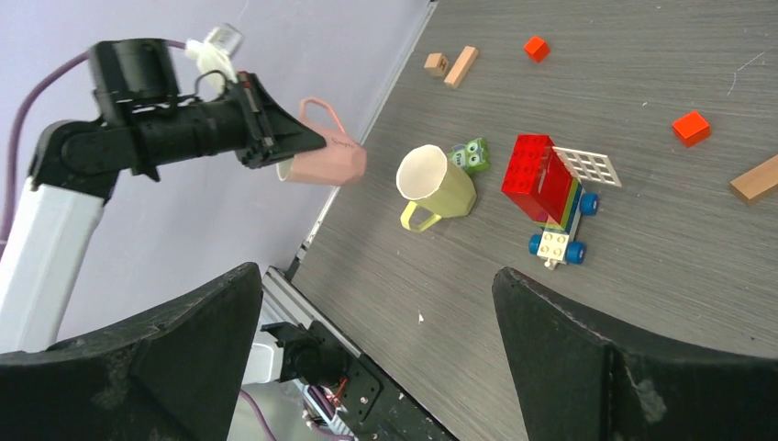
What does the pale yellow mug located at x=433, y=183 measure across?
Answer: 3.6 inches
The pink mug located at x=330, y=165 is how far from the camera?
Answer: 21.4 inches
Camera distance of the owl coaster located at x=468, y=156?
Answer: 24.5 inches
